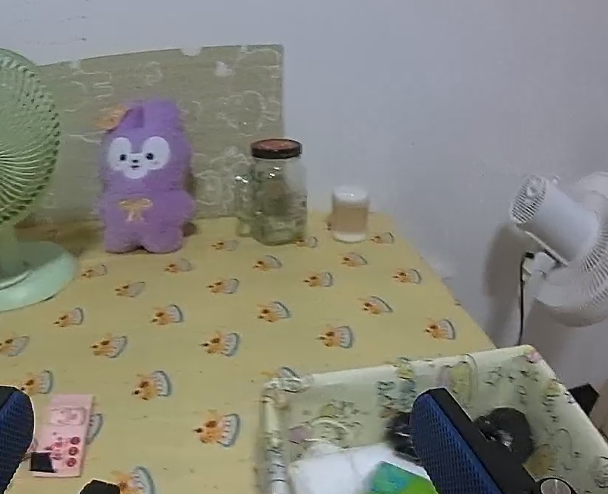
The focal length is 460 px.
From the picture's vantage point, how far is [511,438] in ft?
0.85

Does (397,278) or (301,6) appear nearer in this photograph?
(397,278)

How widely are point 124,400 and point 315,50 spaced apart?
0.57 metres

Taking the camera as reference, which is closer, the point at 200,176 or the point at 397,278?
the point at 397,278

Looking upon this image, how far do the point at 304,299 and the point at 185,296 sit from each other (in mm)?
142

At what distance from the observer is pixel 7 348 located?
41.5 centimetres

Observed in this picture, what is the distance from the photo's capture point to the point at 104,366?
40.8 centimetres

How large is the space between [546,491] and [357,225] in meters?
0.61

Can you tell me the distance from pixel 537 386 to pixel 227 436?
24.1cm

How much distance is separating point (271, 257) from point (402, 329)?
223 mm

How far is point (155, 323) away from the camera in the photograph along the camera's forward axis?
0.48 m

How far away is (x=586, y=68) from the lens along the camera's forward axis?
2.579 feet

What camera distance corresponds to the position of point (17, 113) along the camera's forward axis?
39.7 cm

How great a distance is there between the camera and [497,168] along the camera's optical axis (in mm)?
835

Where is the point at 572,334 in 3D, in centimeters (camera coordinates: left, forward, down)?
(-76.7, 111.0, 23.2)

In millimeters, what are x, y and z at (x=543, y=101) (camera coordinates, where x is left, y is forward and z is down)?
(-492, 798, -288)

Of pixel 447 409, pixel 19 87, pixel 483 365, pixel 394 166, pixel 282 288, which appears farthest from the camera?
pixel 394 166

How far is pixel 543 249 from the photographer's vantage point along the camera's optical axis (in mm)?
750

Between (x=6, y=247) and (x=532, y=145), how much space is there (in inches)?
37.06

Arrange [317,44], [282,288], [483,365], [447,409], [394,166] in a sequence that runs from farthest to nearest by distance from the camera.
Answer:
[394,166] → [317,44] → [282,288] → [483,365] → [447,409]

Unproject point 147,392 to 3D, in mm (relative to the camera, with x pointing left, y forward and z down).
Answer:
(139, 381, 132)

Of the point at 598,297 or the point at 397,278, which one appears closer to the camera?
the point at 397,278

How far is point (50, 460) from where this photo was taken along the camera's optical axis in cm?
28.7
